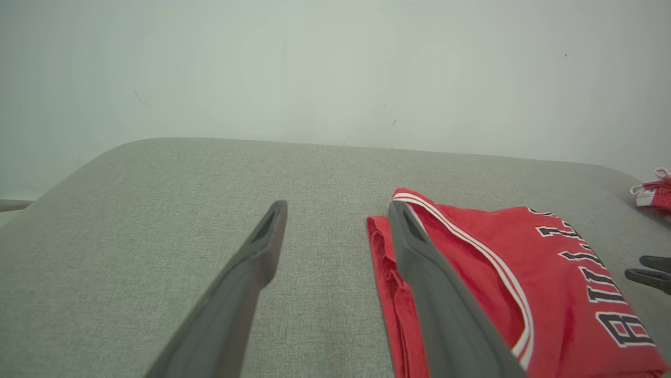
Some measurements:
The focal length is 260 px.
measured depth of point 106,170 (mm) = 333
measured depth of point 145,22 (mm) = 473
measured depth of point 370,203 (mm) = 294
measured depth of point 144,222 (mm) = 249
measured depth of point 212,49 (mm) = 504
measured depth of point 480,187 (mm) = 352
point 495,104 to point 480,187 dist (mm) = 369
